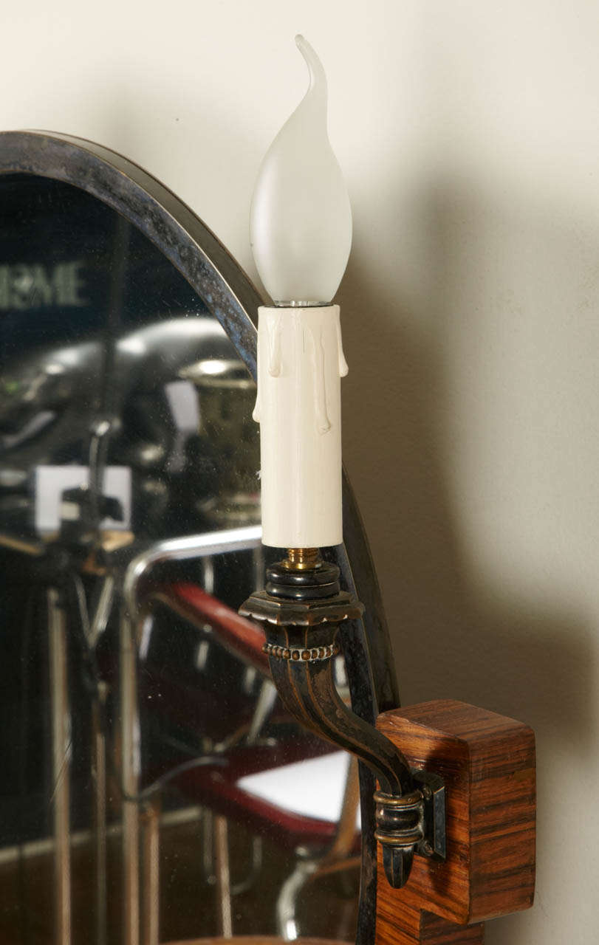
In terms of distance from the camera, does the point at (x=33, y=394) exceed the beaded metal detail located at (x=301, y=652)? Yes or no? yes
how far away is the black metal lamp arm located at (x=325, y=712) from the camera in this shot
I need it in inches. around 23.9 inches
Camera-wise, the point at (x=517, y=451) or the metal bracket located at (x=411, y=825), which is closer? the metal bracket located at (x=411, y=825)
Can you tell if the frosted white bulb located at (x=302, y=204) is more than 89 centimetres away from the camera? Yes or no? no
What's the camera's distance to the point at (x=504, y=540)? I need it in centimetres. around 75.3 centimetres
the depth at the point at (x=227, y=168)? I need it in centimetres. around 86.9 centimetres
